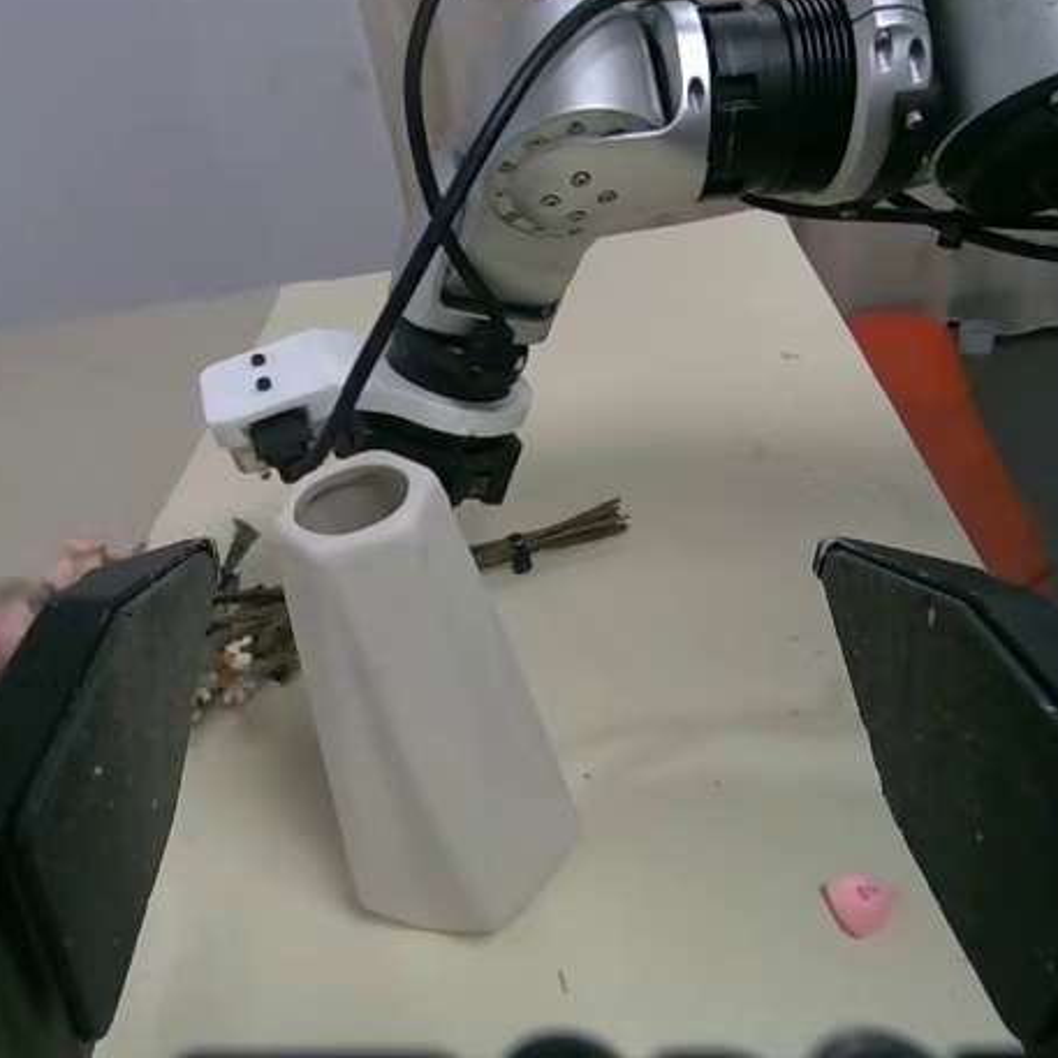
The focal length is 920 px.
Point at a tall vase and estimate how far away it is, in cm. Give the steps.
Location: (424, 695)
Edge pixels: (316, 730), (520, 662)
Span in the image = sqrt((520 - 316)^2 + (730 - 662)^2) = 215 px
True span: about 6.4 cm
Depth = focal length * true span / span in the image = 920 * 6.4 / 215 = 27.4 cm
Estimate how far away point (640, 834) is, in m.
0.299
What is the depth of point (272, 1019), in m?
0.275
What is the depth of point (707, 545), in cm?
40.5
